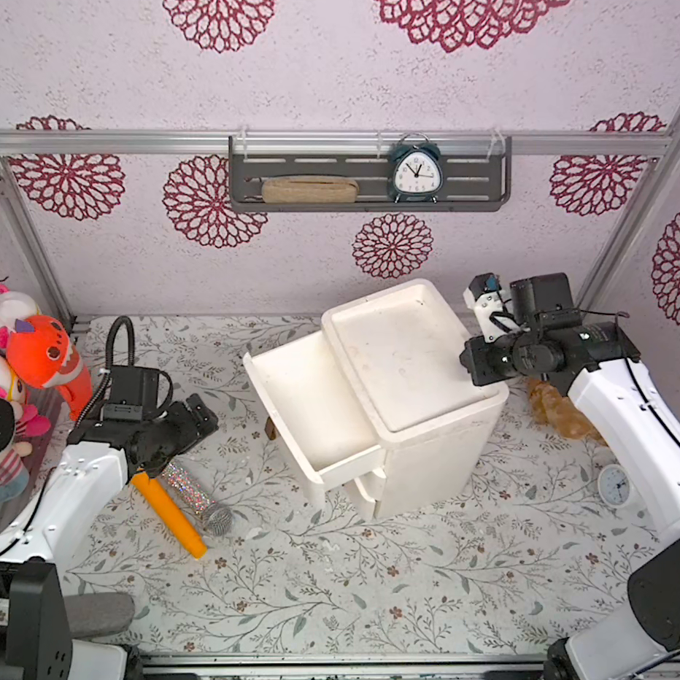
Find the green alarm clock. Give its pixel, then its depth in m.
(416, 171), 0.915 m
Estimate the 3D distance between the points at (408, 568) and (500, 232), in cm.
69.5
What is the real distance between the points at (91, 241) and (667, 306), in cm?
112.7
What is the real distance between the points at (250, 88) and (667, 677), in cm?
110.3
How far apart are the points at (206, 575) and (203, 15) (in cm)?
86.1
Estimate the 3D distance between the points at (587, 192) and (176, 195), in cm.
79.7
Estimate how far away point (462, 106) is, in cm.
91.6
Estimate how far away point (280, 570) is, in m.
0.876
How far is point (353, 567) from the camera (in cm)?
88.2
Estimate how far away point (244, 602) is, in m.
0.845
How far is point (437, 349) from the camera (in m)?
0.854
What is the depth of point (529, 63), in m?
0.868
